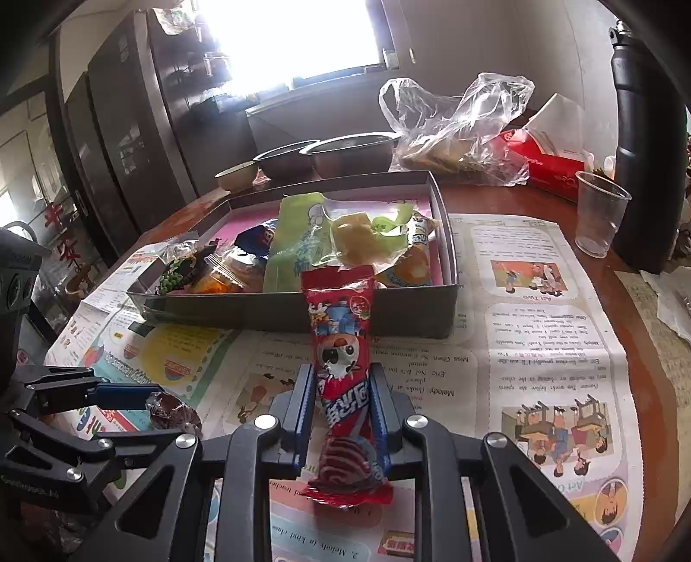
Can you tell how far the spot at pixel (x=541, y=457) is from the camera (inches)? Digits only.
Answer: 3.3
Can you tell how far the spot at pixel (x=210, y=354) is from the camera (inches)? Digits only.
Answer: 7.1
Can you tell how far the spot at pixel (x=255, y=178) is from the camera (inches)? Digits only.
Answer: 22.5
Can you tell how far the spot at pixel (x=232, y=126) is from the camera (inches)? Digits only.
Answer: 41.5
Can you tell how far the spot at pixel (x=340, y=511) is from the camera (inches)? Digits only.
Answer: 3.6
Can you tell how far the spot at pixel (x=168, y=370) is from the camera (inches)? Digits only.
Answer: 6.9
